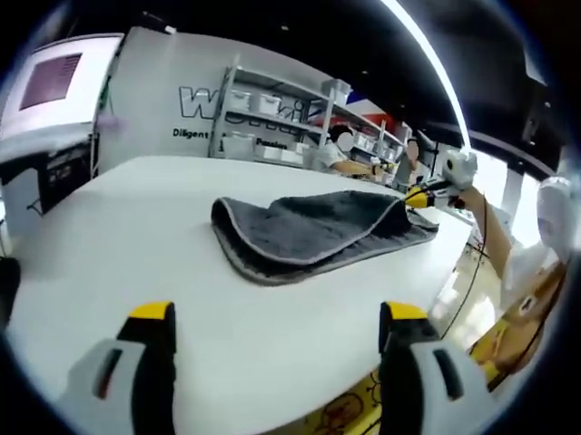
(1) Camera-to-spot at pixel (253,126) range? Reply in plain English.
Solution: 2655 millimetres or so.
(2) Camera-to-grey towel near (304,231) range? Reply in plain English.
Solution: 260 millimetres or so.
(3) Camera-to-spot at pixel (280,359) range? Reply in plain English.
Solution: 102 millimetres or so.
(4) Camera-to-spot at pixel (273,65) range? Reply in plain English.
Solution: 2342 millimetres or so.
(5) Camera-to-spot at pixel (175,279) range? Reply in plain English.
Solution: 148 millimetres or so.
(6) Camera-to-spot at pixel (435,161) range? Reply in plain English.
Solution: 1652 millimetres or so.
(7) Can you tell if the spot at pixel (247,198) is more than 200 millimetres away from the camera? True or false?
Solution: true
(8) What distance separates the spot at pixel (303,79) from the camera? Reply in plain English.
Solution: The spot at pixel (303,79) sits about 2686 millimetres away.
